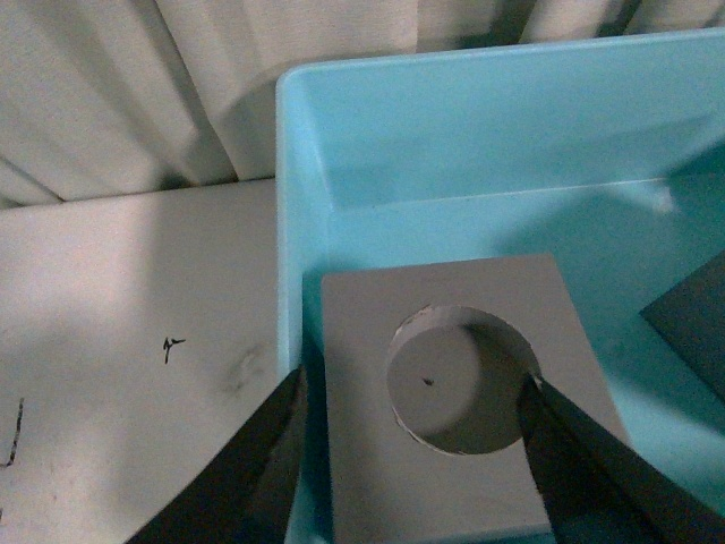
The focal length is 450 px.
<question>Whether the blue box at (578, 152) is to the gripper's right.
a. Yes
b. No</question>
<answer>a</answer>
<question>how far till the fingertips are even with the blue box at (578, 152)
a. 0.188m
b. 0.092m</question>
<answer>a</answer>
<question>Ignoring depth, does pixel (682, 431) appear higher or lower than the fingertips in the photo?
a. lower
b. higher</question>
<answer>a</answer>
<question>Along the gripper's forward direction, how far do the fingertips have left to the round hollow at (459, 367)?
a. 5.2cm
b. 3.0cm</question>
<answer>a</answer>
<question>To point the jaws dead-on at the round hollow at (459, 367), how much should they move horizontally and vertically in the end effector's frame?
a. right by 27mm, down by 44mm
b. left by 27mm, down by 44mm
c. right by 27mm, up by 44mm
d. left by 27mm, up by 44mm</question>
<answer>a</answer>
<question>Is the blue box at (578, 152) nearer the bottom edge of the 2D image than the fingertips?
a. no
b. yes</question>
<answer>a</answer>
